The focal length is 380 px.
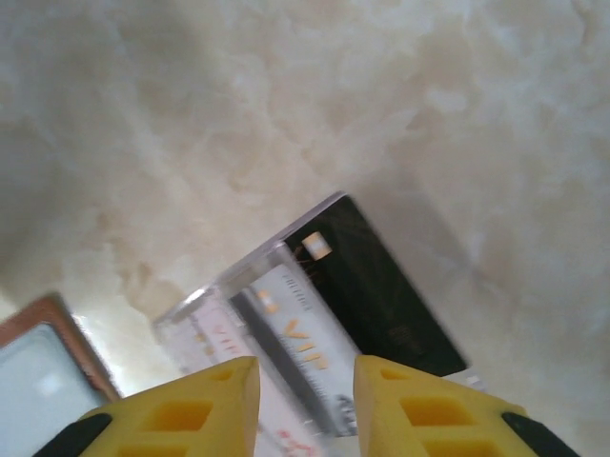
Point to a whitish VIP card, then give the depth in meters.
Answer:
(300, 347), 0.171 meters

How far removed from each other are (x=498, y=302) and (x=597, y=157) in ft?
0.36

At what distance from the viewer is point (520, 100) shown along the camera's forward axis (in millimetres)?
227

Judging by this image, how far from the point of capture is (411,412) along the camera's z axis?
70mm

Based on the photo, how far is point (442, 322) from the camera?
215mm

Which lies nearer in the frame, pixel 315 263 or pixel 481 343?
pixel 315 263

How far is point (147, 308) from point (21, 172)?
0.341 ft

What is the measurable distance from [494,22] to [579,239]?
143mm

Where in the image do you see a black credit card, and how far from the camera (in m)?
(381, 286), 0.155 m

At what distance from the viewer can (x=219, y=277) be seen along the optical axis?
20.9 centimetres

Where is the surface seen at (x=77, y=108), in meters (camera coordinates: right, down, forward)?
(-0.130, -0.071, 0.211)

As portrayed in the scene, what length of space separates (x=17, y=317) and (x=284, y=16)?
0.23m

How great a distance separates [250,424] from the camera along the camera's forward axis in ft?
0.27

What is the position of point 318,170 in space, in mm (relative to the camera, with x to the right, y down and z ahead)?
(8, -36, 217)

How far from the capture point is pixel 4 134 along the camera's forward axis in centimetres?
20.8

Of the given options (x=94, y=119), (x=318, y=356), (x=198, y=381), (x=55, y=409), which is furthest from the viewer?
(x=94, y=119)

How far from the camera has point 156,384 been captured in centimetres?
20.4

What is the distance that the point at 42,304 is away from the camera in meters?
0.20
